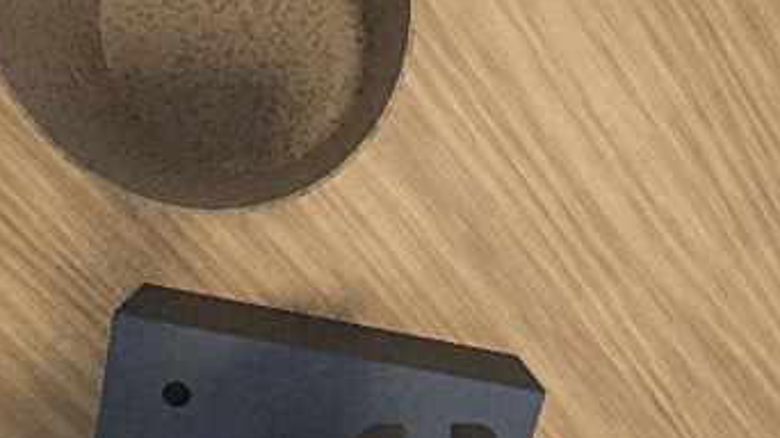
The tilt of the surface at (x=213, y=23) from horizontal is 0°.
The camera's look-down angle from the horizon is 80°.
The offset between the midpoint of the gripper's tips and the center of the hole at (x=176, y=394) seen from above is 6 cm.
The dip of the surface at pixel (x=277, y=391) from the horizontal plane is 0°.
